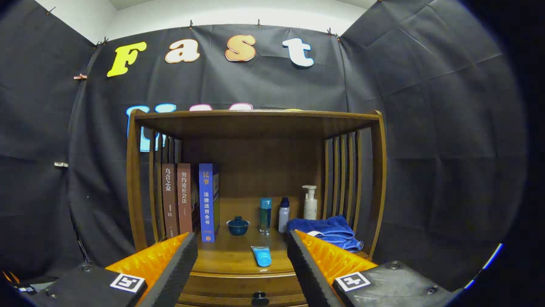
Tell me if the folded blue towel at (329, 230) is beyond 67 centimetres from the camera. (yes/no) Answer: no
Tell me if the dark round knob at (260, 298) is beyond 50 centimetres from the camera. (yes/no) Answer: no
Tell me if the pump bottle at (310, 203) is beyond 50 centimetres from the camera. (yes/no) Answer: yes
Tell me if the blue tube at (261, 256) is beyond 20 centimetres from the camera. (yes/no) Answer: yes
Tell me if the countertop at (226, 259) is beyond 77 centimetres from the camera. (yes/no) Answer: no
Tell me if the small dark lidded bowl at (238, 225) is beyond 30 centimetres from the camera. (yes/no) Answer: yes
